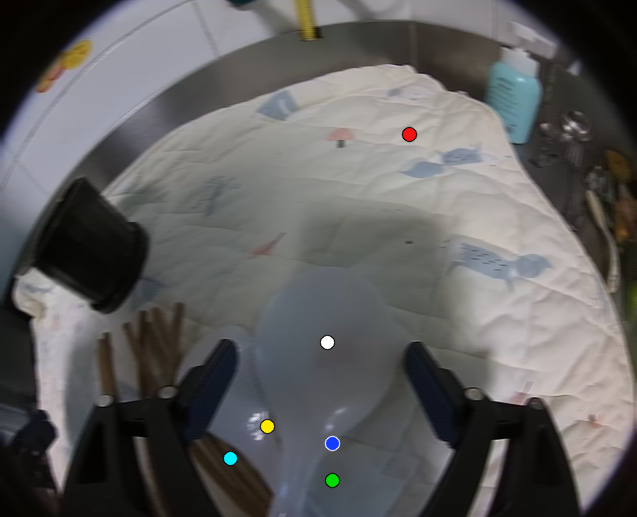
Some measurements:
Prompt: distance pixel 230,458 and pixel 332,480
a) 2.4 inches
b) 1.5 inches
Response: a)

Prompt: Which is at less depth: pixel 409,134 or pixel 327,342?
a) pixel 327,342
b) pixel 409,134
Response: a)

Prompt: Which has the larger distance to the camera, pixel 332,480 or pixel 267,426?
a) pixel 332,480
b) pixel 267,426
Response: b)

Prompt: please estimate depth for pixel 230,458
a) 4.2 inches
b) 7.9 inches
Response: a)

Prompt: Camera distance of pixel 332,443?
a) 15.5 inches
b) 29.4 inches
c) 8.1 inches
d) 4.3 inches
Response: d)

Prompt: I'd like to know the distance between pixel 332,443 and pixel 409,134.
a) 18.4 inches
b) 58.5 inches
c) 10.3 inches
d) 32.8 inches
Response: c)

